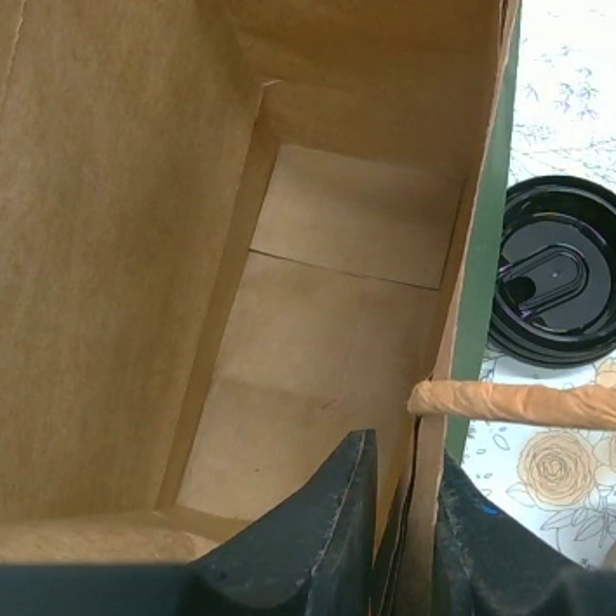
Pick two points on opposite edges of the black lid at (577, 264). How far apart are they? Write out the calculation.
Real span ≈ 9.1 cm
Edges: (565, 365), (588, 182)
Span in the image = √((588 − 565)² + (365 − 182)²) = 184 px
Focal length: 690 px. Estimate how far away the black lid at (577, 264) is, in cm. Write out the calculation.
Distance from the camera = focal length × real span ÷ span in the image = 690 × 9.1 ÷ 184 = 34.1 cm
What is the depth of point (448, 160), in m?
0.313
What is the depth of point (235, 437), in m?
0.311
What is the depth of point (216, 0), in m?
0.240
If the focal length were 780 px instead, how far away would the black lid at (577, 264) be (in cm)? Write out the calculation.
Distance from the camera = focal length × real span ÷ span in the image = 780 × 9.1 ÷ 184 = 38.6 cm
